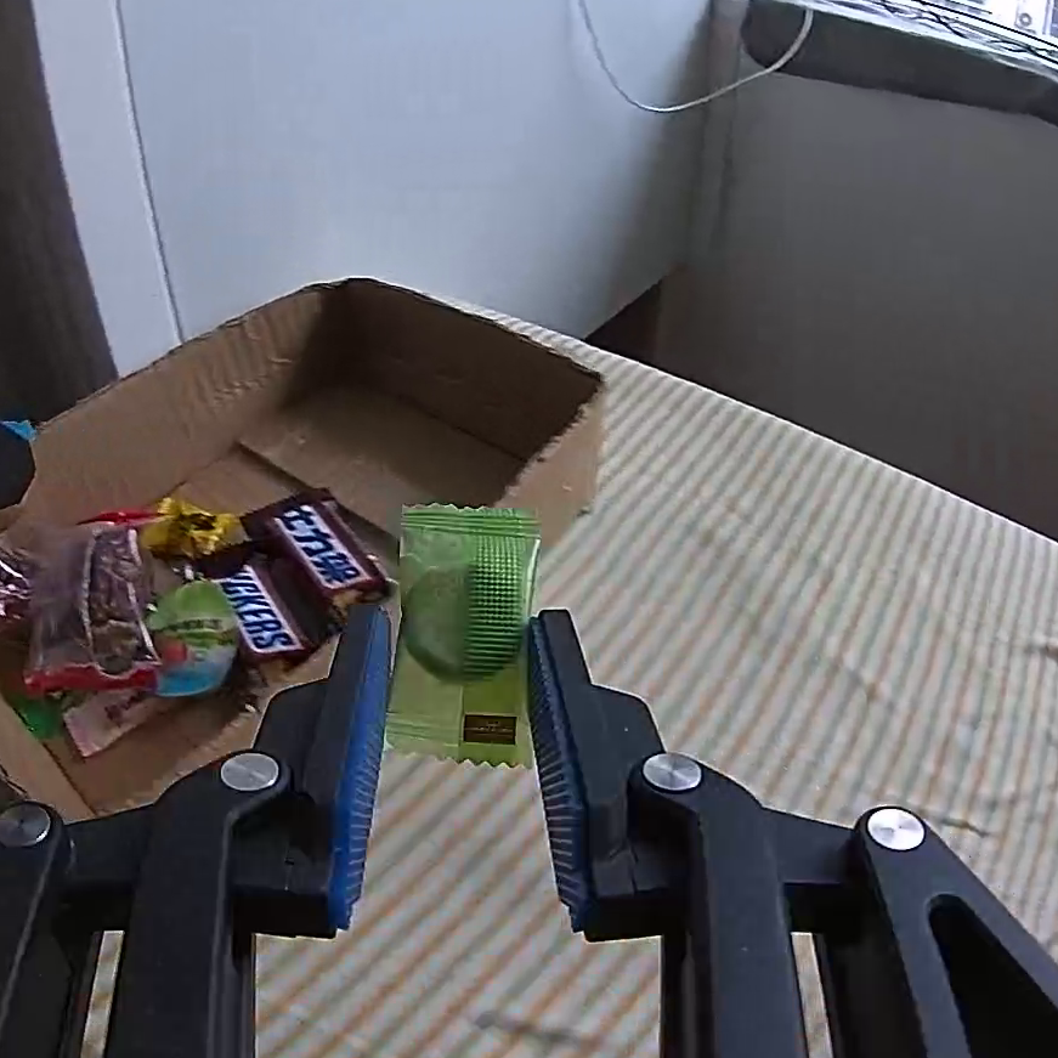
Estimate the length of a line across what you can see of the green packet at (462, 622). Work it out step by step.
Real size ≈ 4.2 cm
Edge pixels: (457, 759), (468, 508)
Apparent size = √((468 - 457)² + (759 - 508)²) = 251 px
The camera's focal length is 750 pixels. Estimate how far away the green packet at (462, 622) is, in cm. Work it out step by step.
Distance from the camera = focal length × real size / apparent size = 750 × 4.2 / 251 = 12.5 cm
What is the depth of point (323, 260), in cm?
40.5
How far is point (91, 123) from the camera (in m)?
0.26
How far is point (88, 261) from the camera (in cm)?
28.2
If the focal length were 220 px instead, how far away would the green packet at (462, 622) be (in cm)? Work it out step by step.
Distance from the camera = focal length × real size / apparent size = 220 × 4.2 / 251 = 3.7 cm
